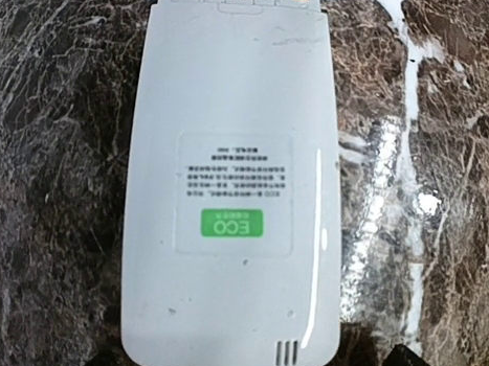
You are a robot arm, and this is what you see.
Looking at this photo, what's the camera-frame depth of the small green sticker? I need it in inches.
3 in

